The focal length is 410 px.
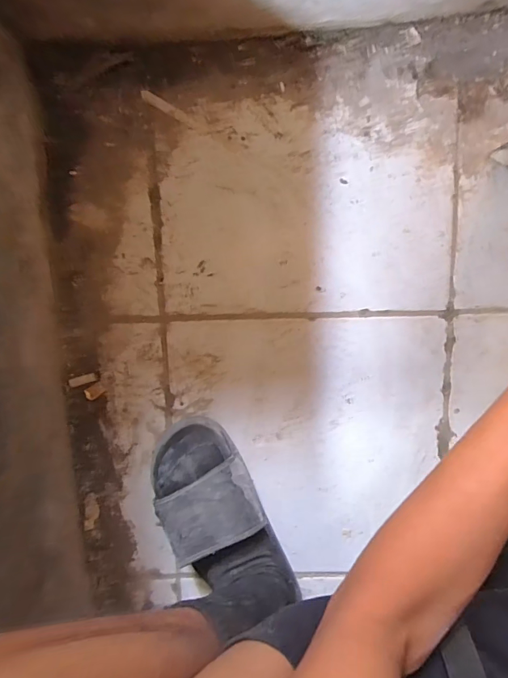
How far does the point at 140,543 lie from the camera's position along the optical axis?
0.479 meters

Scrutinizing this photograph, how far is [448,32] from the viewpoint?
38.0cm

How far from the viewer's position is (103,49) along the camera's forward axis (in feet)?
1.240

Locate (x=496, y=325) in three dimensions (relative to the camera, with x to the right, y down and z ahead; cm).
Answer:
(24.9, -1.4, 41.5)

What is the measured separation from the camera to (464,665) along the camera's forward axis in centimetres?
28.4

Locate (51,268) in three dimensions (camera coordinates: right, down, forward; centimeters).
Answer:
(-20.6, -7.2, 41.1)

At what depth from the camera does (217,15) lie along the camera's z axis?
1.165ft

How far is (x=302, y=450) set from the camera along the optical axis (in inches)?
18.04

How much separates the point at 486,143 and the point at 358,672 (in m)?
0.445

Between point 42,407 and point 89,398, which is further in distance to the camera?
point 89,398

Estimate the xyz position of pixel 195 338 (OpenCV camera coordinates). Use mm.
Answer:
(-63, -1, 433)

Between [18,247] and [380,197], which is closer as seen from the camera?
[18,247]

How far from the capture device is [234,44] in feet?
1.256

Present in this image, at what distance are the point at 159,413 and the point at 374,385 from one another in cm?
23.7

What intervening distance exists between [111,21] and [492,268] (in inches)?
16.84

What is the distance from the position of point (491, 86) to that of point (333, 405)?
349 millimetres

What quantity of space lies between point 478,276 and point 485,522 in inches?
10.11

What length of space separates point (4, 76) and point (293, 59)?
254mm

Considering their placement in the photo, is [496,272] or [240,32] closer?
[240,32]

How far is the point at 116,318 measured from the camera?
0.437m

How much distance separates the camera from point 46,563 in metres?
0.385
